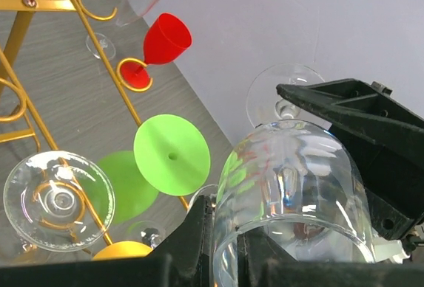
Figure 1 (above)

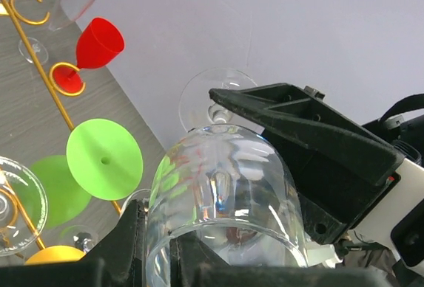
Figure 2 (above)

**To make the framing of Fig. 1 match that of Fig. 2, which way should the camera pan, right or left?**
right

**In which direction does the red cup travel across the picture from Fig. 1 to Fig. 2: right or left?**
left

